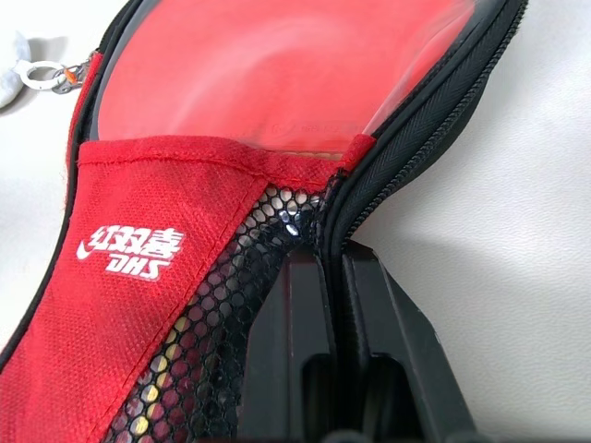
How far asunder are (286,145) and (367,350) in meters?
0.077

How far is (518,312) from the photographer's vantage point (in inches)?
4.06

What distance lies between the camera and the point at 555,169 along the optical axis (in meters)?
0.118

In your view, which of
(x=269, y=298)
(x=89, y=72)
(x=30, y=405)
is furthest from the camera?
(x=89, y=72)

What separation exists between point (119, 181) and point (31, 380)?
0.065m

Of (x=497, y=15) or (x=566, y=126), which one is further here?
(x=566, y=126)

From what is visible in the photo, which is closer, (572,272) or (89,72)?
(572,272)

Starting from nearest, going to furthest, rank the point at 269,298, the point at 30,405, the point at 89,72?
the point at 269,298 → the point at 30,405 → the point at 89,72

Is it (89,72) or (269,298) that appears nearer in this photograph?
(269,298)

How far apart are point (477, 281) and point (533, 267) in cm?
1.6

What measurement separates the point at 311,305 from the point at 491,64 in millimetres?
76

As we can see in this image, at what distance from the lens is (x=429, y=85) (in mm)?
84

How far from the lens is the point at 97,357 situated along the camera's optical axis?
0.306 feet

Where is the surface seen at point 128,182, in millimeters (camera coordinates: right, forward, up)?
(-53, 121, 13)

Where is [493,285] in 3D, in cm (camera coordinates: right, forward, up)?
(6.0, 10.8, -1.9)

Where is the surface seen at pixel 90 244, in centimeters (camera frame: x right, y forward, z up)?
(-6.3, 11.6, -0.7)

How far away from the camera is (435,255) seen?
0.117m

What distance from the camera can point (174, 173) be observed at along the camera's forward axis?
0.113 meters

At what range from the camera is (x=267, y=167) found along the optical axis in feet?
0.351

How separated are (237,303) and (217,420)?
0.027 meters

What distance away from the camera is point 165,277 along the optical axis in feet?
0.321

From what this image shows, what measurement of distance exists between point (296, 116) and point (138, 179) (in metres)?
0.056

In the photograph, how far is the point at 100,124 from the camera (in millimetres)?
166
